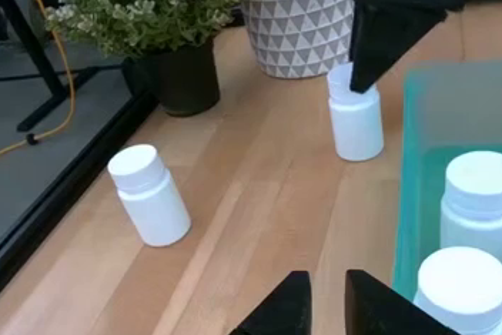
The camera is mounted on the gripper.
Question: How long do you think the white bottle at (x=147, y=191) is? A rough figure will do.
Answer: 3 inches end to end.

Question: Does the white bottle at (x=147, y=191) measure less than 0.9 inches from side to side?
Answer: no

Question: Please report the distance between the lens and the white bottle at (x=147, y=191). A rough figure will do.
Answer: Its depth is about 13 inches.

